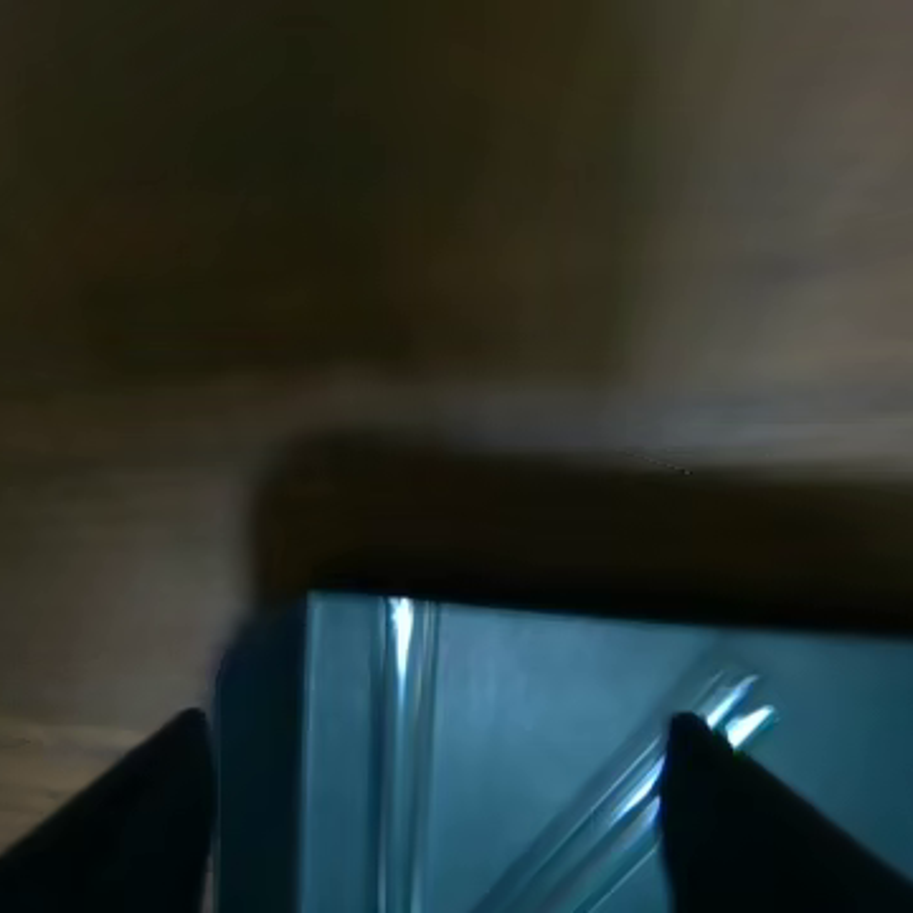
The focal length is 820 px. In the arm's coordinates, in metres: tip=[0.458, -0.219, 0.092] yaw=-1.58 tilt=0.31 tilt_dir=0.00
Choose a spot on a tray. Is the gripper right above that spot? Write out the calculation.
Tray: at (906, 759)
Where the gripper would land: (444, 540)
Gap right in the picture: about 0.119 m
Gap up in the picture: about -0.054 m
Picture right, in the arm's axes = (cos(yaw), sin(yaw)) = (cos(-1.58), sin(-1.58)) = (-0.009, -1.000)
Picture up, in the arm's axes = (-sin(yaw), cos(yaw)) = (1.000, -0.009)
Move = gap right * picture right + gap up * picture up = 0.119 * (-0.009, -1.000) + (-0.054) * (1.000, -0.009) = (-0.055, -0.119) m
New position = tip + move = (0.458, -0.219) + (-0.055, -0.119) = (0.403, -0.338) m
Distance to move = sqrt((-0.055)^2 + (-0.119)^2) = 0.131 m
Lined up (within 0.02 m)? 0.131 >= 0.02, so no
